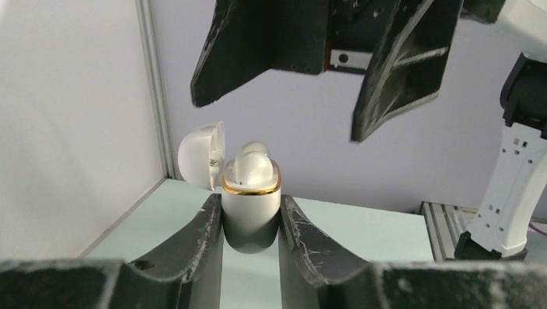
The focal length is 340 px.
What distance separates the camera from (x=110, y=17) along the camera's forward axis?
0.729m

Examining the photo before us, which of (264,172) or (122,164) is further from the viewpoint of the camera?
(122,164)

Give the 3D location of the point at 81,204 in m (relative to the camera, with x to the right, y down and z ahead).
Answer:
(-0.415, 0.108, 0.698)

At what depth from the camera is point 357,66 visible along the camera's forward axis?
0.203 meters

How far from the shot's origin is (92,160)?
71.6cm

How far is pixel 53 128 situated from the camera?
0.613m

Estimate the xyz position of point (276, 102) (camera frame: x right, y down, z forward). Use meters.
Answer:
(0.008, -0.131, 0.855)

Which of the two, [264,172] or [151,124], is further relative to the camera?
[151,124]

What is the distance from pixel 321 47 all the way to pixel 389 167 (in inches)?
28.01

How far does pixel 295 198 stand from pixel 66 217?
54.2 cm

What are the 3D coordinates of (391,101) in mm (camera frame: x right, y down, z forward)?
(56, -25, 161)

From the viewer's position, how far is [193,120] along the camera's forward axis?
93.8cm

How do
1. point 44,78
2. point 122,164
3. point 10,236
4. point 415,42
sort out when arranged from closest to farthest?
point 415,42 → point 10,236 → point 44,78 → point 122,164

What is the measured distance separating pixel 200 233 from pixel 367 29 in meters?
0.160

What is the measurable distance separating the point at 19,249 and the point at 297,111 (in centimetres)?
64.9

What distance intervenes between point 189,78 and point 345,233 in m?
0.556

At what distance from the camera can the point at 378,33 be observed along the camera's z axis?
0.648ft

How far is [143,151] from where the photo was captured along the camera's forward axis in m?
0.894

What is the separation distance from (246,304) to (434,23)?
550 millimetres

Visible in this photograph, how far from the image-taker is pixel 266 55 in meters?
0.216

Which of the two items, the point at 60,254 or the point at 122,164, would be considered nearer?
the point at 60,254

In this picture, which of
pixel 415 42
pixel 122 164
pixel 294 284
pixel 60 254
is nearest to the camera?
pixel 294 284

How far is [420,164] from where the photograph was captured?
83.4cm
